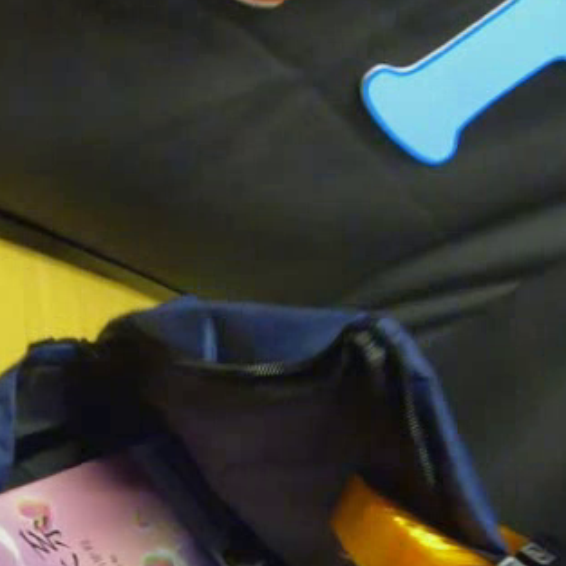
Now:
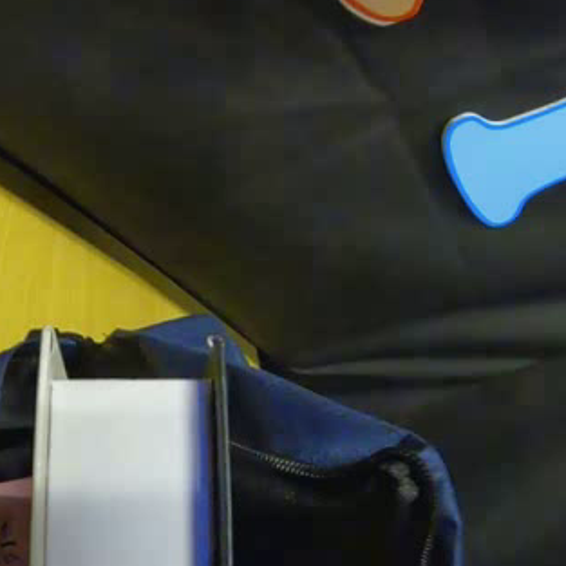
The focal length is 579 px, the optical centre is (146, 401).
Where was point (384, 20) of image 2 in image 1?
[272, 1]
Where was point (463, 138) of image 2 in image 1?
[381, 90]
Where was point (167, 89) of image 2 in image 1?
[98, 109]
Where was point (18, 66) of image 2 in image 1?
out of view
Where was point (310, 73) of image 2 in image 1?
[221, 65]
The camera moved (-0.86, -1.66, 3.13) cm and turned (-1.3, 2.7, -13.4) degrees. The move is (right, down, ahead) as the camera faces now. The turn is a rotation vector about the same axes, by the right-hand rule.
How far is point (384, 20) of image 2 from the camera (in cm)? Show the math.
In image 1: (272, 1)
Lens distortion: too large to triangulate
Depth: about 27.7 cm
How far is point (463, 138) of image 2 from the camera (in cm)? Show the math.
In image 1: (381, 90)
Lens distortion: too large to triangulate
Depth: about 36.8 cm
